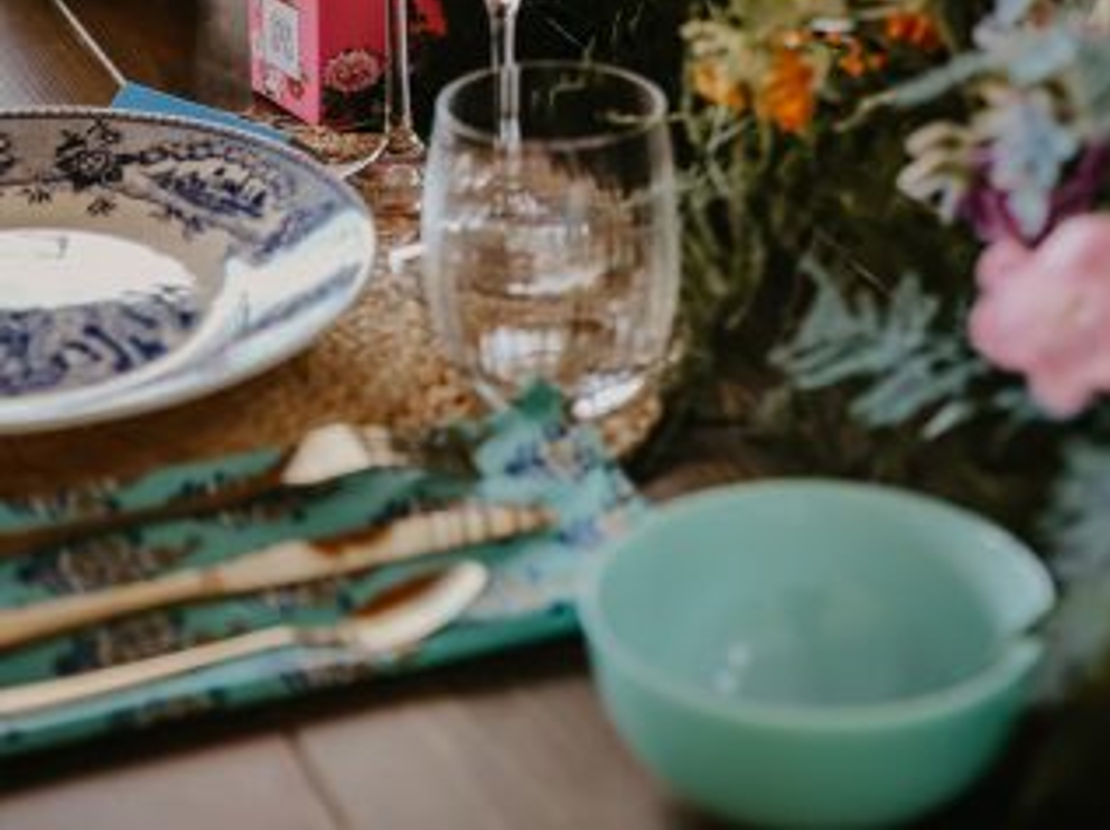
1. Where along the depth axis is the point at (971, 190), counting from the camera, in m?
1.43 m.
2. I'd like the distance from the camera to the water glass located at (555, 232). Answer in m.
1.45 m.
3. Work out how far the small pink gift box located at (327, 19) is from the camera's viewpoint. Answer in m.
1.72 m.
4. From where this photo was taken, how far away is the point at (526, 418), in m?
1.48 m.
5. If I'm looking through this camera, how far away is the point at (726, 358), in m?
1.53 m.
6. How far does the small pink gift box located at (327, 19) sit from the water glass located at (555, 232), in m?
0.29 m.
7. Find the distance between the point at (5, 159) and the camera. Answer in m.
1.66 m.
